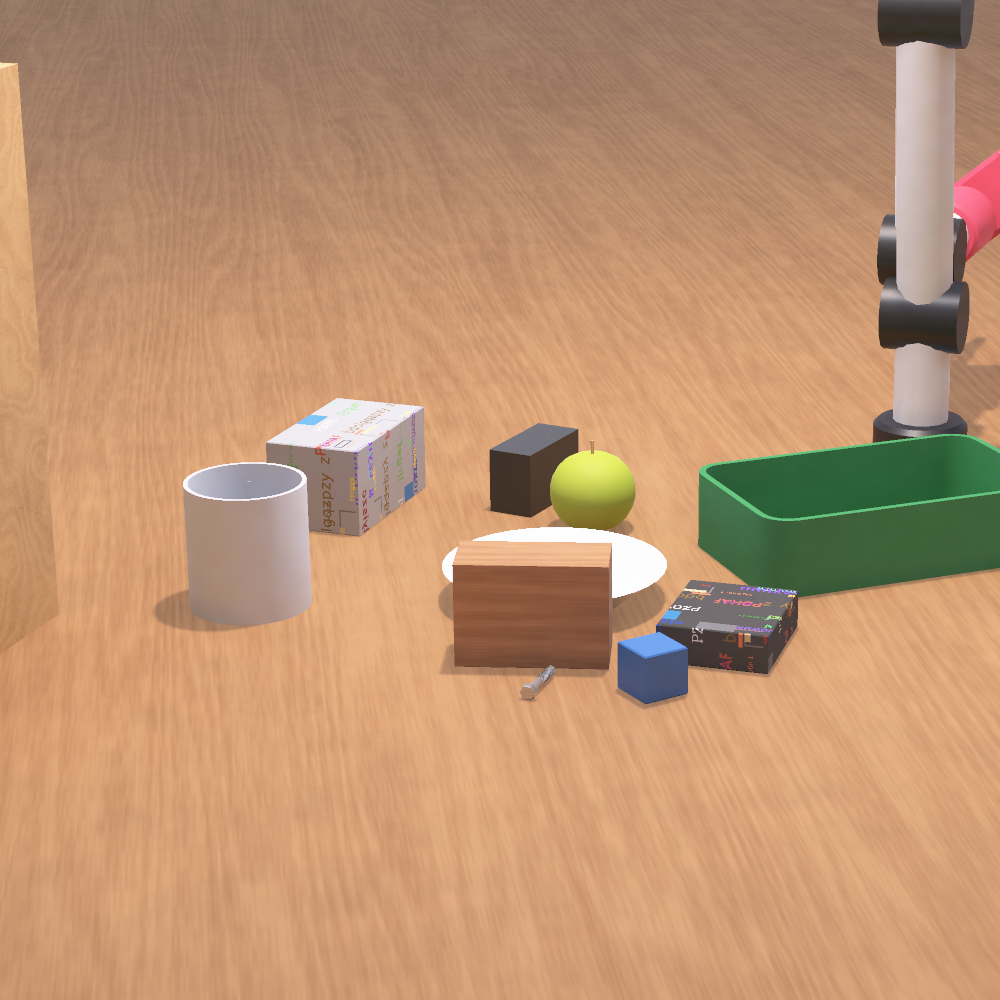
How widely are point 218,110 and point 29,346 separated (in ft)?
6.58

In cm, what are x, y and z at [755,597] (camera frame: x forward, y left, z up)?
(168.3, -16.8, -6.4)

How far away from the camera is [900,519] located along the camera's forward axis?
5.790 ft

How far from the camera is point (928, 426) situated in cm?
201.0

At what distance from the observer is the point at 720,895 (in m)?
1.34

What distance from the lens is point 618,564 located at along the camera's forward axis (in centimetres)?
179.1

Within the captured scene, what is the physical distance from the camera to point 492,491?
1.93 m

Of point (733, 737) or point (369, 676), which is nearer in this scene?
point (733, 737)

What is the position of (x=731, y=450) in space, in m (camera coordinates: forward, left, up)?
(2.075, -0.187, 0.040)

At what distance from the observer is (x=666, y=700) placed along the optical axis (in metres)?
1.59

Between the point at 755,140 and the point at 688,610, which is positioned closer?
the point at 688,610

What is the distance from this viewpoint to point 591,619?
5.342ft

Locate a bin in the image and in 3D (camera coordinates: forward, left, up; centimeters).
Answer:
(856, 534), at (175.6, -24.4, -2.4)

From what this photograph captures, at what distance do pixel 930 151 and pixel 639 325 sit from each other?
0.58 m

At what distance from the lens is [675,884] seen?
53.33 inches

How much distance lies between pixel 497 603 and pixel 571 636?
0.170ft

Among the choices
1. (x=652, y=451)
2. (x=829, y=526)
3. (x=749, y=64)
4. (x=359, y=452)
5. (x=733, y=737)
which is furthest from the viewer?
(x=749, y=64)

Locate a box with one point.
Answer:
[732,624]

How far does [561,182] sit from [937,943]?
1926 mm
